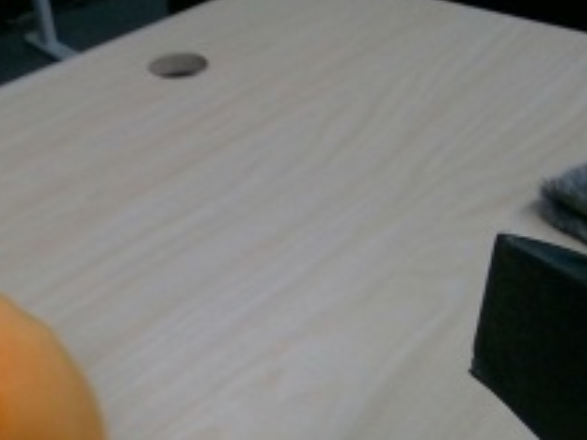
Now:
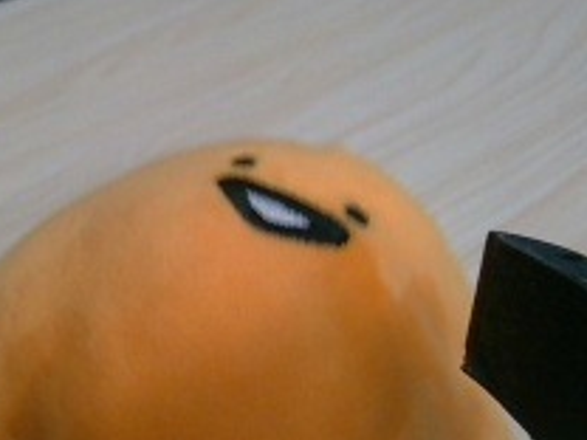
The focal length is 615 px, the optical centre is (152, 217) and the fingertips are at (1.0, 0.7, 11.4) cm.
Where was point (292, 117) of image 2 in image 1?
[92, 227]
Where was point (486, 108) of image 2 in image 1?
[259, 205]
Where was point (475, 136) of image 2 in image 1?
[243, 233]
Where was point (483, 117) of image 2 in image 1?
[255, 214]
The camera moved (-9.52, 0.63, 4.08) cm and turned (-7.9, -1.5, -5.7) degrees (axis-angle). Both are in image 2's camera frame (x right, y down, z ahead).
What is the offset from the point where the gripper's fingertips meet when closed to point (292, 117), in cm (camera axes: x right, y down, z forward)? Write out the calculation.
In image 1: (92, 227)
Lens distortion: small
Corrected for the turn = (92, 227) rotated by (7.9, 1.5, 5.7) degrees = (111, 137)
Shift in x = 111 − 292 = -181 px
Pixels from centre = 111 − 152 = -41 px
Depth = (focal length × move right − pixels from centre × move ahead) ÷ shift = (615 × (-9.52) − (-41) × 4.08) ÷ (-181) = (-5854.8 − (-167.28)) ÷ (-181) = -5687.52 ÷ (-181) = 31.4 cm
Right of the camera = (x − centre x) × depth ÷ focal length = (292 − 152) × 31.4 ÷ 615 = 7.1 cm
Down from the camera = (y − centre y) × depth ÷ focal length = (117 − 217) × 31.4 ÷ 615 = -5.1 cm
From the fingertips = (right, down, depth) − fingertips = (7.1, -5.1, 31.4) − (1.0, 0.7, 11.4) = (6.1, -5.8, 20.0) cm
Between the fingers? no
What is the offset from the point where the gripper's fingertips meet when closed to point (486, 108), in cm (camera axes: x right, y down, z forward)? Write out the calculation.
In image 1: (259, 205)
Lens distortion: small
Corrected for the turn = (259, 205) rotated by (7.9, 1.5, 5.7) degrees = (282, 131)
Shift in x = 282 − 486 = -204 px
Pixels from centre = 282 − 152 = 130 px
Depth = (focal length × move right − pixels from centre × move ahead) ÷ shift = (615 × (-9.52) − 130 × 4.08) ÷ (-204) = (-5854.8 − 530.4) ÷ (-204) = -6385.2 ÷ (-204) = 31.3 cm
Right of the camera ≈ 17.2 cm
Down from the camera ≈ -5.6 cm
From the fingertips = (right, down, depth) − fingertips = (17.2, -5.6, 31.3) − (1.0, 0.7, 11.4) = (16.2, -6.3, 19.9) cm
Between the fingers? no
